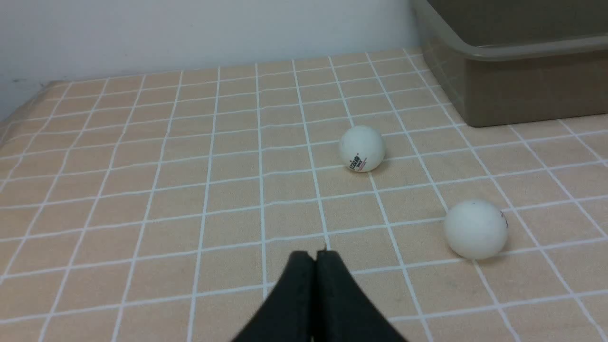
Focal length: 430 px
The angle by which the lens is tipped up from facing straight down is 51 degrees.
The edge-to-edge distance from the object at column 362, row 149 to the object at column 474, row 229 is 8.2 cm.
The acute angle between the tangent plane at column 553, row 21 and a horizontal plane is 86 degrees.
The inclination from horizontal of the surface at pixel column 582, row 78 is 74 degrees.
